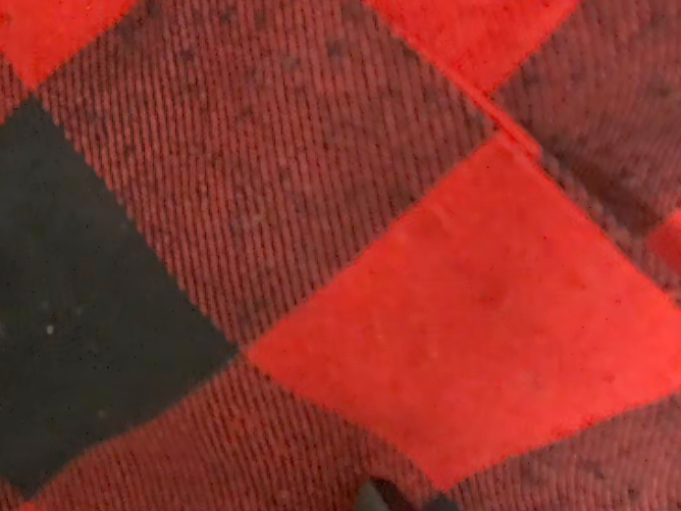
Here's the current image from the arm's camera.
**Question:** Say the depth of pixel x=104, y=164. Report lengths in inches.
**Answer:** 3.0 in.

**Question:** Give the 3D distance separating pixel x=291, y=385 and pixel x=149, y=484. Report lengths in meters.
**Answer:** 0.022 m.

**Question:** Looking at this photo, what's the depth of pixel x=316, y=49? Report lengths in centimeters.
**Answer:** 8.0 cm.

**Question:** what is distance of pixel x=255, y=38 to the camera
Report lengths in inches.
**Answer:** 3.1 in.

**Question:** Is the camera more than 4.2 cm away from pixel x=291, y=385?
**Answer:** Yes.

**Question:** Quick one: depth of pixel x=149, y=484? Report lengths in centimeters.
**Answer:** 9.0 cm.

